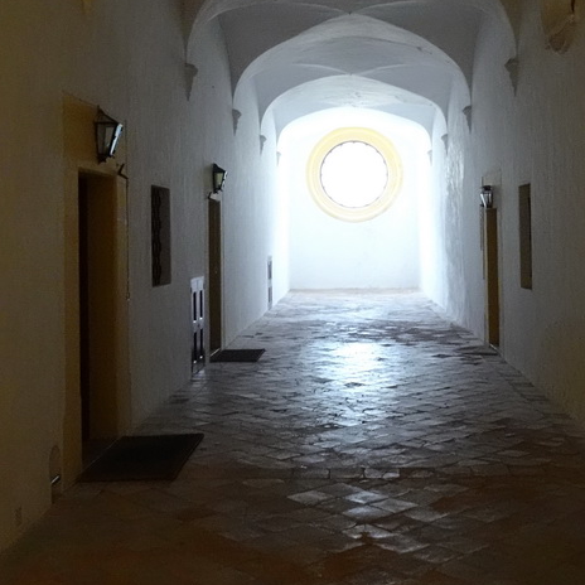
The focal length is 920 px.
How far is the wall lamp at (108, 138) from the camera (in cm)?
607.8
